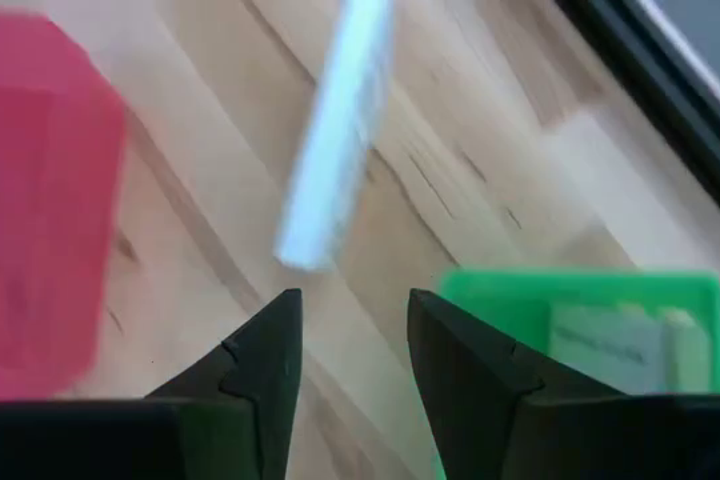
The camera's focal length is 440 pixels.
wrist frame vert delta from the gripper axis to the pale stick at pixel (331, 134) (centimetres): 3.6 up
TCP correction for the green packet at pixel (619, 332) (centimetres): 10.4 to the right and 3.6 down
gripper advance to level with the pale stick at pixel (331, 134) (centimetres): 6.5
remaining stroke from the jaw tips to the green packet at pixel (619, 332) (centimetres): 4.6
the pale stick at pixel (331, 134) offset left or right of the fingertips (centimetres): 0.7 to the left
